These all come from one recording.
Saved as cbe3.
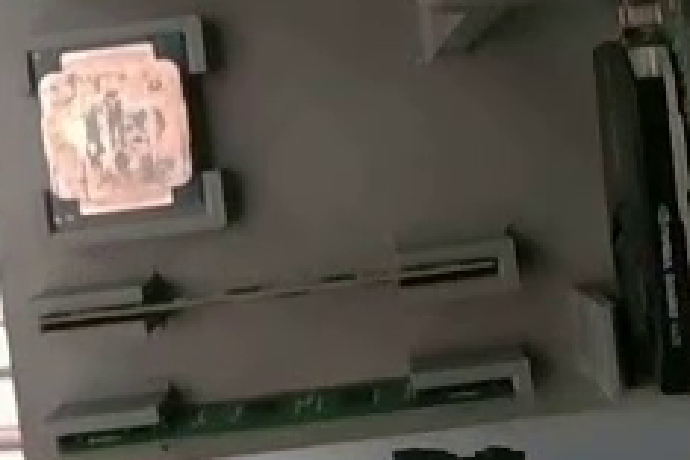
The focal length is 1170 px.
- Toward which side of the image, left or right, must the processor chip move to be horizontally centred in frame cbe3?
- Right.
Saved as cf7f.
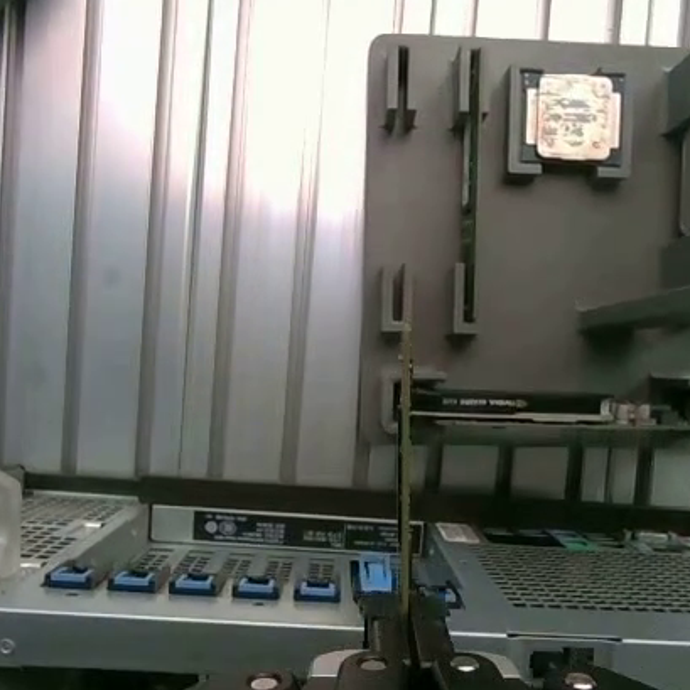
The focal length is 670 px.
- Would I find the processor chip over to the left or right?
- Right.
